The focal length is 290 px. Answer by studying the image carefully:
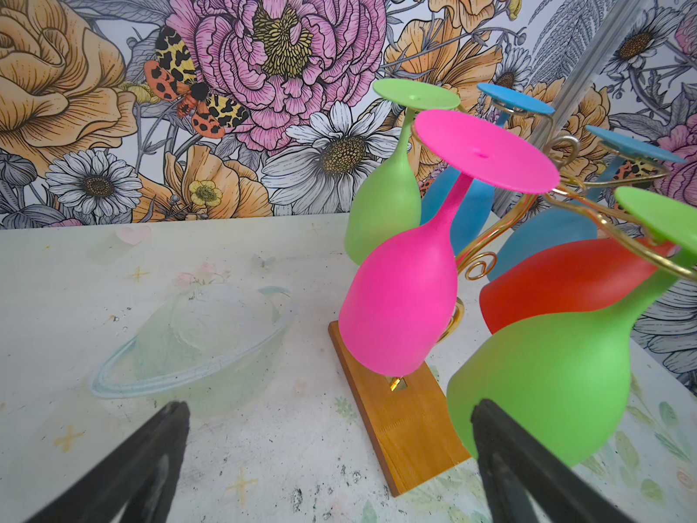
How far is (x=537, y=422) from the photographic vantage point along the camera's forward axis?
0.595 ft

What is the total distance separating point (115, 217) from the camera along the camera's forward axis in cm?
51.3

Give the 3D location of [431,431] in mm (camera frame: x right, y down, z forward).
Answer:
(102, 199, 382)

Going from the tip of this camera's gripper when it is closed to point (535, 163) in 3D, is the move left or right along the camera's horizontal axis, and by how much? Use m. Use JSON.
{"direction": "right", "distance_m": 0.103}

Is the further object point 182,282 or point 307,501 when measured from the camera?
point 182,282

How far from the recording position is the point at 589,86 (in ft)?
2.384

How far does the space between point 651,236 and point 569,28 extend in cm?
76.7

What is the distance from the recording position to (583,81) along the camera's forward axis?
2.381 ft

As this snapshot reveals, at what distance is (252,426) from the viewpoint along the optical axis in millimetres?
349

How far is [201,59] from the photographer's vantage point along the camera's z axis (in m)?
0.416

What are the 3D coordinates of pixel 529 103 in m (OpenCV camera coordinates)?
(0.176, -0.146, 0.296)

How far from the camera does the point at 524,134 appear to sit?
2.652ft

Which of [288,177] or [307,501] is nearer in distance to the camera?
[307,501]

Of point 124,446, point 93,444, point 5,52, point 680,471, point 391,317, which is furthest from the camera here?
point 680,471

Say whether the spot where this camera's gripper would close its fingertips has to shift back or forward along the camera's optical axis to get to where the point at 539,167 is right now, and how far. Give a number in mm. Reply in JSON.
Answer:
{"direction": "forward", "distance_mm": 60}

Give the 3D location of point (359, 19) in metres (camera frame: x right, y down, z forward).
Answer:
(0.016, -0.368, 0.469)

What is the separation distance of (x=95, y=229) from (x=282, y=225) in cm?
32.6

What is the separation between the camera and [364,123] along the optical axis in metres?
0.595

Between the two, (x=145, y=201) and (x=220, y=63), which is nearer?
(x=220, y=63)

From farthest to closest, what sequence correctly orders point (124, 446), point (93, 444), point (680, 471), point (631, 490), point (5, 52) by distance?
point (680, 471) → point (631, 490) → point (5, 52) → point (93, 444) → point (124, 446)

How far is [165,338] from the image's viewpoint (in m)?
0.389

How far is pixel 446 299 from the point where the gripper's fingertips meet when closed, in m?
0.137

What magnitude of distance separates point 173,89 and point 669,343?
1052 mm

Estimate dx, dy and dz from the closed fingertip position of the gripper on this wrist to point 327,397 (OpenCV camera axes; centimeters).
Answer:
(-2.3, 12.1, 30.1)

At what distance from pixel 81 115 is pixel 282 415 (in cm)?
48.7

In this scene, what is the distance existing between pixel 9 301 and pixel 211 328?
259 mm

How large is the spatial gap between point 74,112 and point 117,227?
0.176 metres
